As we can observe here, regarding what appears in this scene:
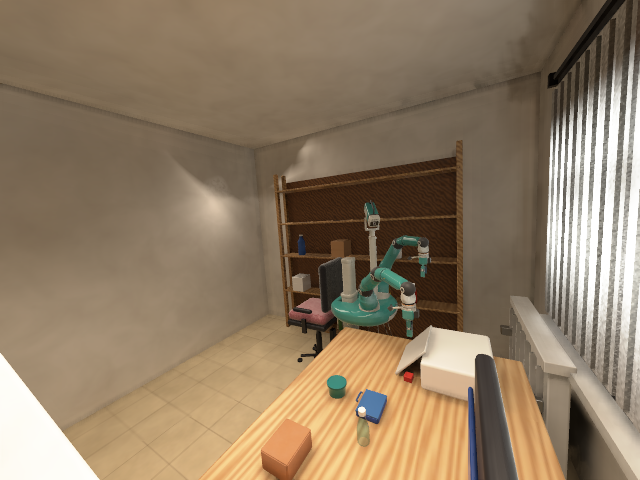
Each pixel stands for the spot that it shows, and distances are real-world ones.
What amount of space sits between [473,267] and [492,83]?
174.0cm

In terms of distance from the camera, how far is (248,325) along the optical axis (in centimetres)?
369.1

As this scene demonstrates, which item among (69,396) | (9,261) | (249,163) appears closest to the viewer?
(9,261)

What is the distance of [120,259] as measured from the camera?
231.5 centimetres

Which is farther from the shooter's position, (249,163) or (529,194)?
(249,163)

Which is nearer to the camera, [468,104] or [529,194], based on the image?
[529,194]

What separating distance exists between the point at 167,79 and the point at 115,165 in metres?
1.047

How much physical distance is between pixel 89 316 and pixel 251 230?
81.11 inches

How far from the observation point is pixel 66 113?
78.83 inches

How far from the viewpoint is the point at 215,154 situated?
3207 millimetres

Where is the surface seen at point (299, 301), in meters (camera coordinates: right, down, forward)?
(-0.312, 0.935, 3.670)

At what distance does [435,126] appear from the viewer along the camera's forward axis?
2500 mm

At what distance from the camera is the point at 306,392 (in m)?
1.187

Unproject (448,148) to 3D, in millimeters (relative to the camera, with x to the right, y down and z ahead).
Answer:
(1313, -935, 2467)

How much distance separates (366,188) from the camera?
2.919 m

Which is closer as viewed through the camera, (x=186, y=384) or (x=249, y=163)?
(x=186, y=384)

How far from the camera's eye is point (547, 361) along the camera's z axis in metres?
1.197

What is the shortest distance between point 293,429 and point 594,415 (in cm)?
116.9

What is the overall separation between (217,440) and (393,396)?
1.502 meters

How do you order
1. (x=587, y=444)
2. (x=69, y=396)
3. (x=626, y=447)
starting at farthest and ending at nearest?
(x=69, y=396)
(x=587, y=444)
(x=626, y=447)

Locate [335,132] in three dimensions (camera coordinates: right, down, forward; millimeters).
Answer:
(197, -1365, 3065)

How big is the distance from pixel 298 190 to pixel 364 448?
2774 mm

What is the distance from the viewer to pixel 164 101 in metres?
2.134
